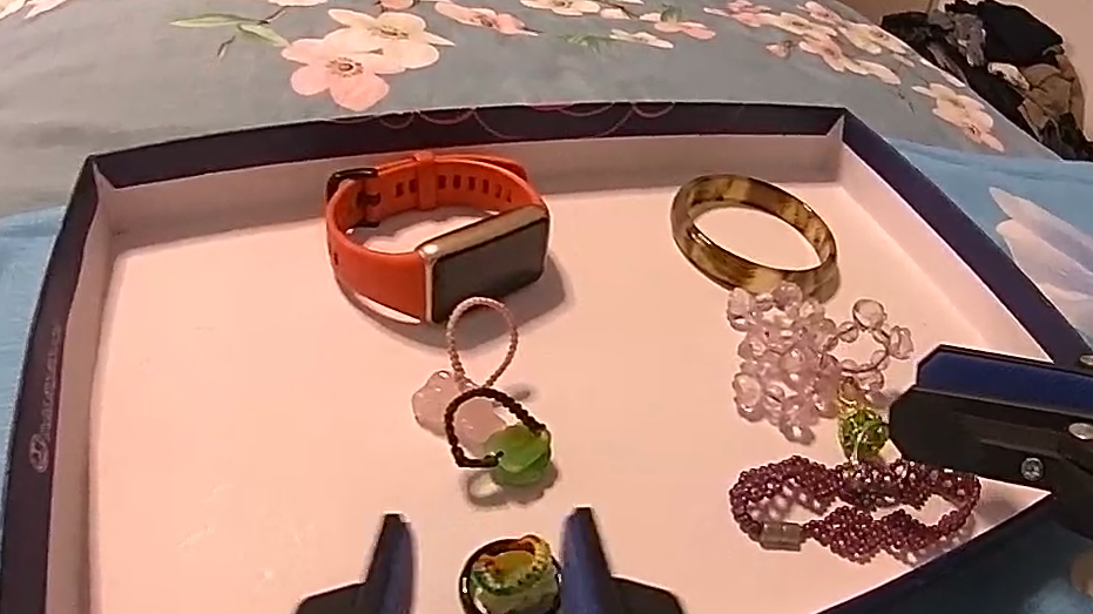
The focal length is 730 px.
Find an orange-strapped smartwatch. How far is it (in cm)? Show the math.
Pixel: (499, 251)
Edge pixels: (331, 260), (547, 210)
Apparent span = √((547 − 331)² + (260 − 210)²) = 222 px
Physical span ≈ 6.2 cm
Distance from the camera = focal length × physical span / apparent span = 730 × 6.2 / 222 = 20.4 cm
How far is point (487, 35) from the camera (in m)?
0.528
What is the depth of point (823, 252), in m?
0.240
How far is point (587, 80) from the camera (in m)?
0.485
